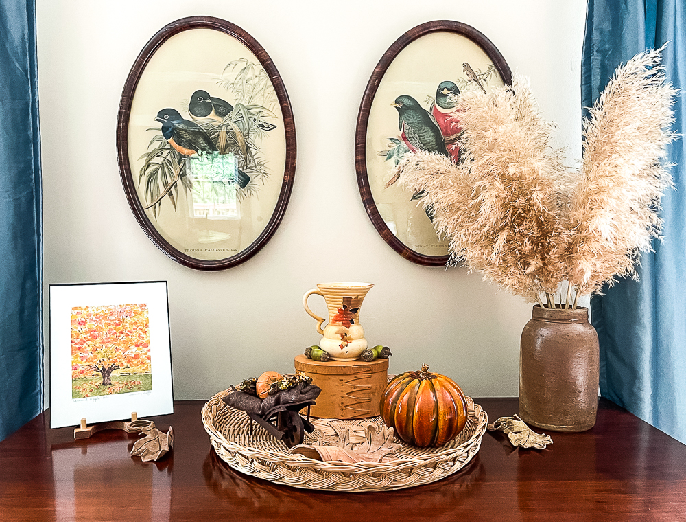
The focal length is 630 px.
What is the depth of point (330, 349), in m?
1.27
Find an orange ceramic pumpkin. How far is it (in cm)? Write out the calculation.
Pixel: (424, 408)
Endpoints: (382, 395), (466, 421)
Apparent size = sqrt((466 - 382)^2 + (421 - 395)^2) = 88 px
True size ≈ 15.5 cm
Depth = focal length * true size / apparent size = 630 * 15.5 / 88 = 111.0 cm
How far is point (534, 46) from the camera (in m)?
1.48
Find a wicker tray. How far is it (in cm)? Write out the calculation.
Pixel: (335, 474)
Endpoints: (212, 445), (467, 461)
Apparent size = sqrt((467 - 212)^2 + (461 - 445)^2) = 256 px
True size ≈ 42.7 cm
Depth = focal length * true size / apparent size = 630 * 42.7 / 256 = 105.1 cm
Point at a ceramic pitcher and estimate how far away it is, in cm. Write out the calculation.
Pixel: (341, 319)
Endpoints: (337, 283), (345, 360)
Apparent size = sqrt((345 - 337)^2 + (360 - 283)^2) = 77 px
True size ≈ 15.7 cm
Depth = focal length * true size / apparent size = 630 * 15.7 / 77 = 128.5 cm
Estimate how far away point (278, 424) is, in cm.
111.6
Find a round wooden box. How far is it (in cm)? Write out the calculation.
Pixel: (346, 387)
Endpoints: (296, 371), (383, 392)
Apparent size = sqrt((383 - 296)^2 + (392 - 371)^2) = 89 px
True size ≈ 17.9 cm
Depth = focal length * true size / apparent size = 630 * 17.9 / 89 = 126.7 cm
